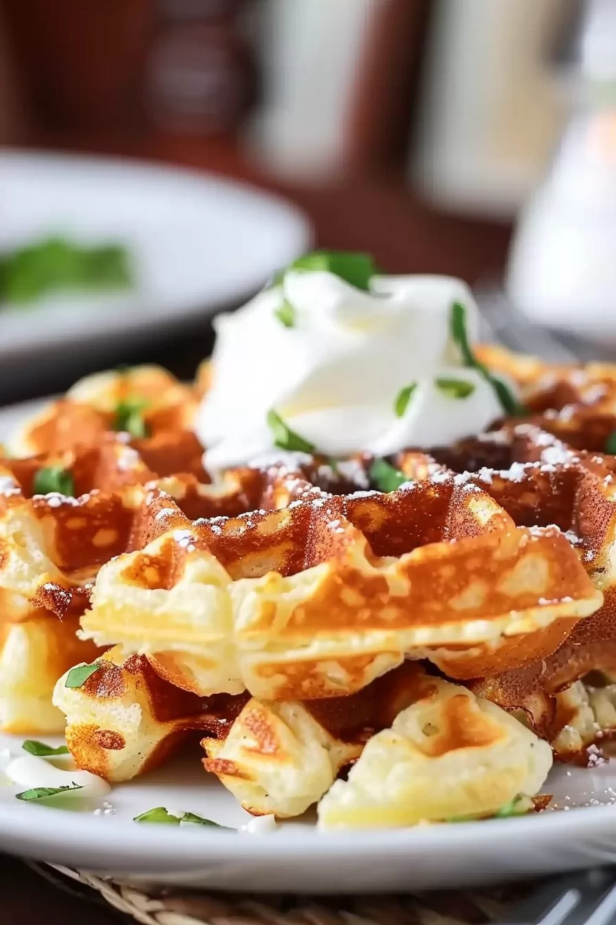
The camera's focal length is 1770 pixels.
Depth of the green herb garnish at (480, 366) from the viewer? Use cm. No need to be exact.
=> 39 cm.
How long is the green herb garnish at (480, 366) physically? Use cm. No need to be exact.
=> 3 cm.
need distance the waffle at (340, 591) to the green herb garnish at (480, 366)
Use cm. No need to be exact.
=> 10 cm.
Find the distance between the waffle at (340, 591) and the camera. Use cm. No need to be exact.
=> 30 cm.
